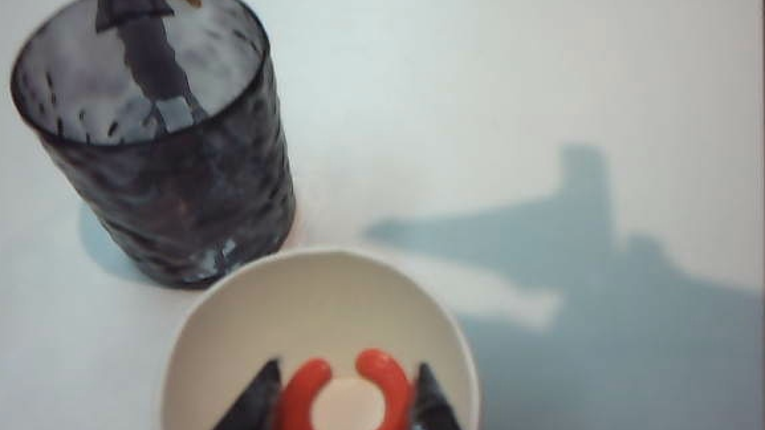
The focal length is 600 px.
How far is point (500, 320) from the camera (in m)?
0.24
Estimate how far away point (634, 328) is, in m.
0.24
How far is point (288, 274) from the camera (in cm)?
16.1
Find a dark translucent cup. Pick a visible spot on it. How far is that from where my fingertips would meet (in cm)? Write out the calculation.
Where the fingertips would meet: at (346, 389), depth ≈ 9.5 cm
Dark translucent cup: at (145, 85), depth ≈ 24.4 cm
Ahead = object depth - fingertip depth = 24.4 - 9.5 = 14.9 cm
Right of the fingertips ≈ -9.6 cm
Down from the fingertips ≈ -6.3 cm
Distance = √(ahead² + right² + down²) = √(14.9² + (-9.6)² + (-6.3)²) = 18.8 cm
